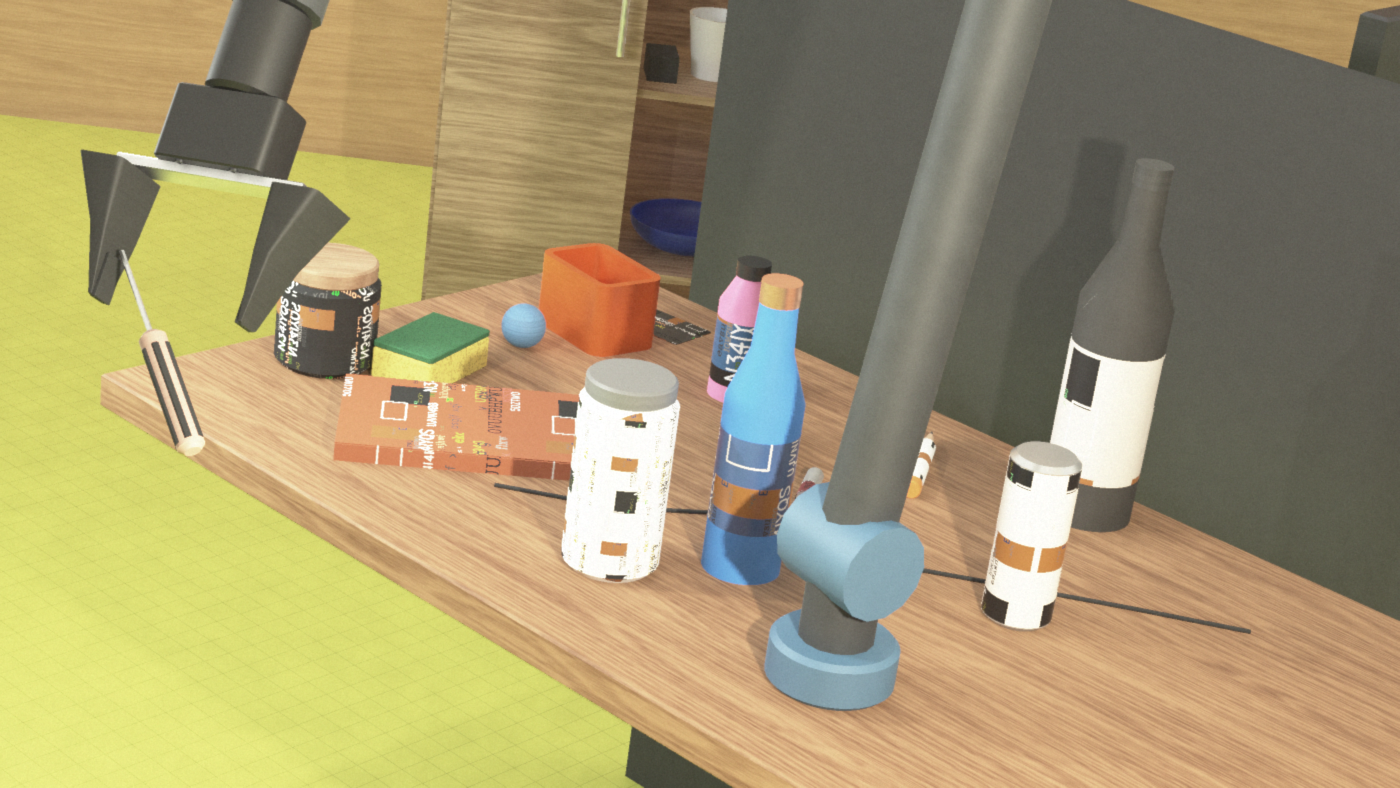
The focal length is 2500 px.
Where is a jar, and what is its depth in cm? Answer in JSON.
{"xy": [620, 470], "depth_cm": 179.3}
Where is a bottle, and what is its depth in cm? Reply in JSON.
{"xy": [757, 445], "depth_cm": 181.5}
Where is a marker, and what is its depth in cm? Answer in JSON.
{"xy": [922, 466], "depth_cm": 206.5}
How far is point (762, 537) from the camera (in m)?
1.845
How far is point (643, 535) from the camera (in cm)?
182.1
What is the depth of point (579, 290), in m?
2.236
